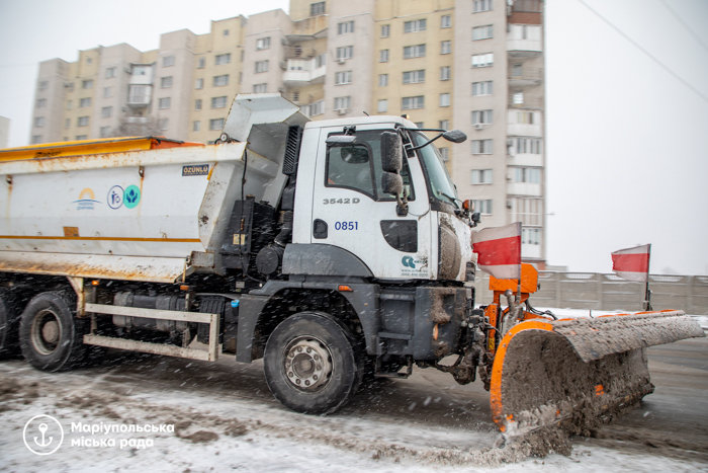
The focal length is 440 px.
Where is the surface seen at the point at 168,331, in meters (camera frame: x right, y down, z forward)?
(-2.21, 1.13, 5.25)

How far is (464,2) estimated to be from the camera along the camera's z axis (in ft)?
109

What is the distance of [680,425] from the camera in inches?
162

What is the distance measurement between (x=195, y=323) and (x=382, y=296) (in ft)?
7.72

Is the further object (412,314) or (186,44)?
(186,44)

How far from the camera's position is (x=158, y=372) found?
601cm

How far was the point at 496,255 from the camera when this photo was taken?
4957 millimetres

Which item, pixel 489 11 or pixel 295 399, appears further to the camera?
pixel 489 11

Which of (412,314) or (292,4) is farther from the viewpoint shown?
(292,4)

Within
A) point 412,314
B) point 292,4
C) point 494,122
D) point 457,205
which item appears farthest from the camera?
point 292,4

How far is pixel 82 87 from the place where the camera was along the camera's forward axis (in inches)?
1966

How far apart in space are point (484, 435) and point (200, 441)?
93.9 inches

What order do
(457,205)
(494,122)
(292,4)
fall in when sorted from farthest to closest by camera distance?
(292,4), (494,122), (457,205)

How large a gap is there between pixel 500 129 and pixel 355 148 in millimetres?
29575

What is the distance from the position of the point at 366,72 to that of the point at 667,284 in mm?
26844

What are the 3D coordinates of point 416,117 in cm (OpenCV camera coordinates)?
(487, -927, 3459)

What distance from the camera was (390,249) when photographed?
166 inches

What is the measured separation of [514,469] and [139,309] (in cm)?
434

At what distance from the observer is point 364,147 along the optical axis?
4430 millimetres

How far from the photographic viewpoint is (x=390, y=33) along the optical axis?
36250 mm

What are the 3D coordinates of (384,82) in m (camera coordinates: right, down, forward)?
(2.53, -12.61, 36.22)

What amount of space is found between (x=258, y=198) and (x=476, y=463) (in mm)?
3524

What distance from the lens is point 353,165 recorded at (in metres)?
4.47
